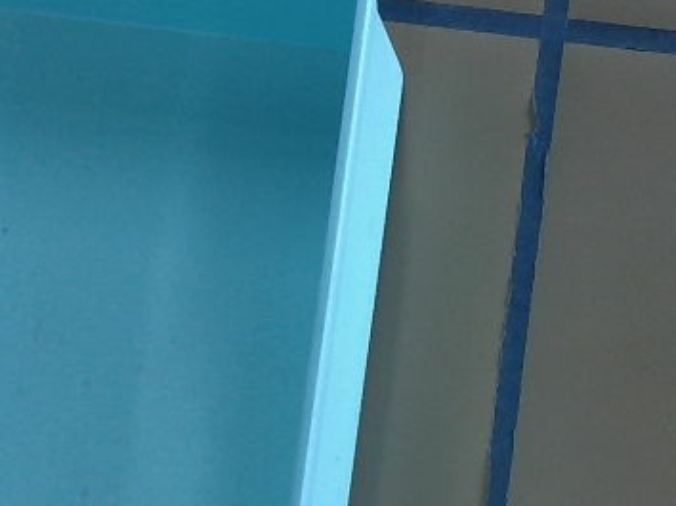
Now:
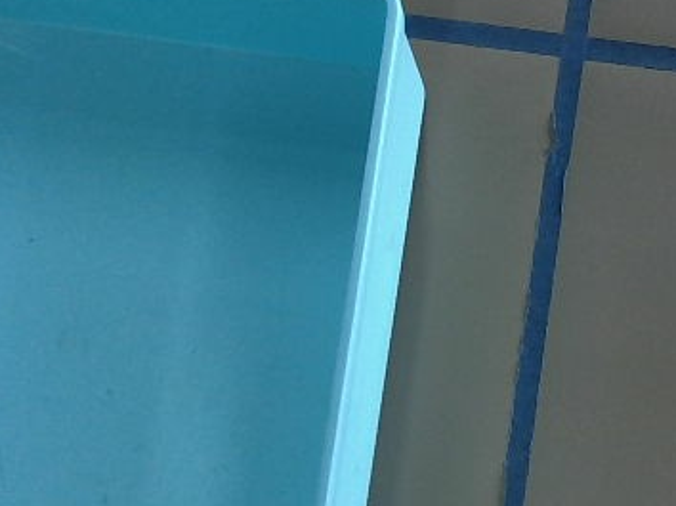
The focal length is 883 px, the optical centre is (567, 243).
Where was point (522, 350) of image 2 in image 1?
[505, 336]
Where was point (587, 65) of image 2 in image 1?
[567, 47]
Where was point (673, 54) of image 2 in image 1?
[654, 35]
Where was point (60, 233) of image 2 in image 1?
[34, 223]
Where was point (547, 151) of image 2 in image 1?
[527, 135]
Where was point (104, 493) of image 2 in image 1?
[83, 486]
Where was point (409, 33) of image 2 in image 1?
[385, 15]
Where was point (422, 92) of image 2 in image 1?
[400, 76]
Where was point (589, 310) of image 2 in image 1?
[572, 295]
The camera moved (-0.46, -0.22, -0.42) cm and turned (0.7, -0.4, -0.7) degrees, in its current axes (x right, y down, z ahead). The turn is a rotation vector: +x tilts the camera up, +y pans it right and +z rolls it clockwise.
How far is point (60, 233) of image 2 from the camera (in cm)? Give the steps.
Match in image 1: (34, 223)
Lens distortion: small
With the camera's turn undone = (34, 223) rotated by (-0.7, 0.4, 0.7) degrees = (43, 227)
Shift in x = 43 - 60 = -17 px
Pixels from centre = 43 - 567 = -524 px
Depth = (focal length × move right - pixels from centre × move ahead) / shift = (883 × (-0.46) - (-524) × (-0.42)) / (-17) = (-406.18 - 220.08) / (-17) = -626.26 / (-17) = 36.8 cm
